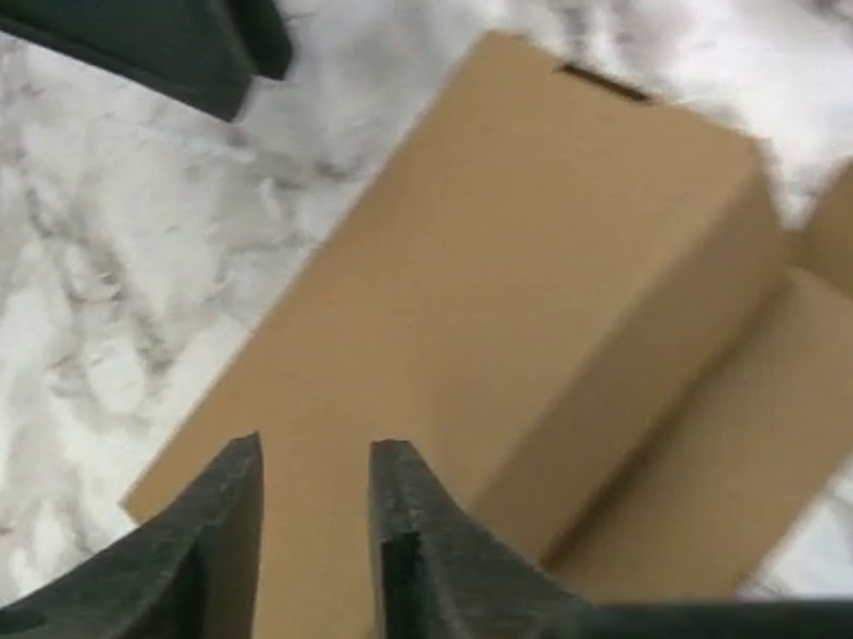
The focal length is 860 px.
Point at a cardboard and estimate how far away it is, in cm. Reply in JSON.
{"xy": [566, 295], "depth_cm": 21.7}
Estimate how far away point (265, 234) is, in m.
0.33
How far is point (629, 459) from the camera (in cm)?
25.4
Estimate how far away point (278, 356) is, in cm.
24.7
